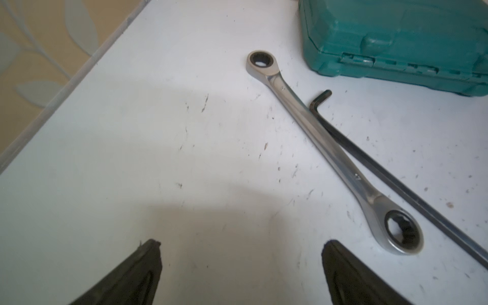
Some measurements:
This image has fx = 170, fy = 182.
<question>Which way, and how far, should the hand shift sideways to be centered on the silver wrench at [402, 240]?</question>
<answer>Around 12.3 cm right.</answer>
<question>How far does the TCP still need to travel forward to reach the level of the silver wrench at [402, 240]?</question>
<answer>Roughly 2.5 cm.</answer>
